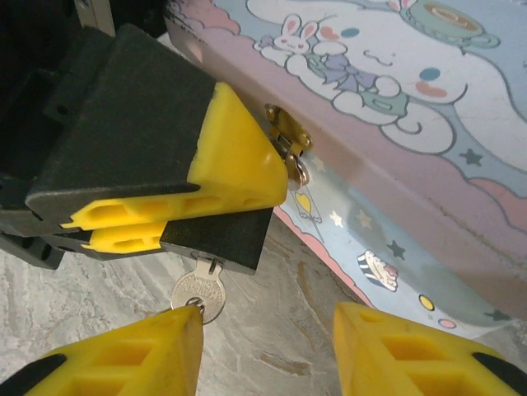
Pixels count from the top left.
Relative to my fingers, the silver key is on my left.
The black padlock is positioned to the gripper's left.
Moving straight along its axis, the tool tip reaches the level of the silver key after 0.7 cm.
